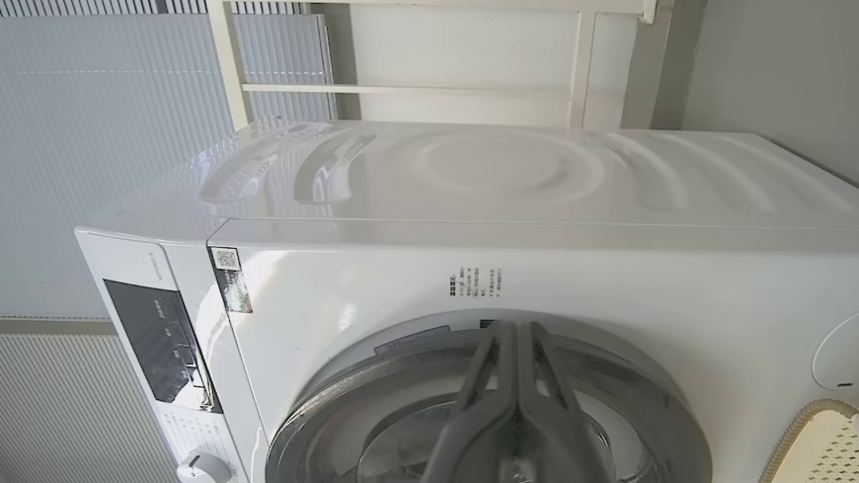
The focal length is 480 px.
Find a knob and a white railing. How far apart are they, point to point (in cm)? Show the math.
Knob: pixel (201, 469), depth ≈ 51.5 cm
White railing: pixel (584, 0), depth ≈ 99.6 cm
Gap in the image plane ≈ 91.2 cm
Depth gap = 99.6 - 51.5 = 48.1 cm
Straight-line distance = sqrt(gap in the image plane^2 + depth gap^2) = sqrt(91.2^2 + 48.1^2) = 103.1 cm
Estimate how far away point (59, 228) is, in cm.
130.9
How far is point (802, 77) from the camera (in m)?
0.664
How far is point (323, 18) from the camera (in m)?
1.036
